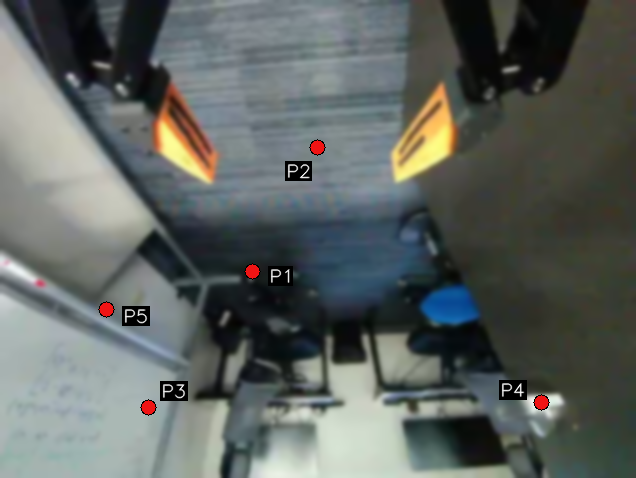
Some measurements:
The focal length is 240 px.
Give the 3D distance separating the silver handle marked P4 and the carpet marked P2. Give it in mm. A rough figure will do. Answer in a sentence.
The straight-line distance between the silver handle marked P4 and the carpet marked P2 is 1050 mm.
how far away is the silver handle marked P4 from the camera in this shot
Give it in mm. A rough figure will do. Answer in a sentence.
Along the camera's viewing axis, the silver handle marked P4 is 429 mm out.
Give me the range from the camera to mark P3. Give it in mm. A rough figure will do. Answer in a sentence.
From where the picture was taken, mark P3 is about 1142 mm away.
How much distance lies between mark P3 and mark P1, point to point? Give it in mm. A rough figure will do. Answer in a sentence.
Measured in 3D, the distance from mark P3 to mark P1 is 980 mm.
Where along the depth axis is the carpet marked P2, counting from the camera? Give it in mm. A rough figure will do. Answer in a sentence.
From the viewpoint of this photo, the carpet marked P2 is 1097 mm away.
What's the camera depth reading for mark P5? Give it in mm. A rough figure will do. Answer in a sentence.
The range from the camera to mark P5 is 1242 mm.
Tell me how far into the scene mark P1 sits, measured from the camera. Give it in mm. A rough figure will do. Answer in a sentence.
The camera sees mark P1 at a depth of 1880 mm.
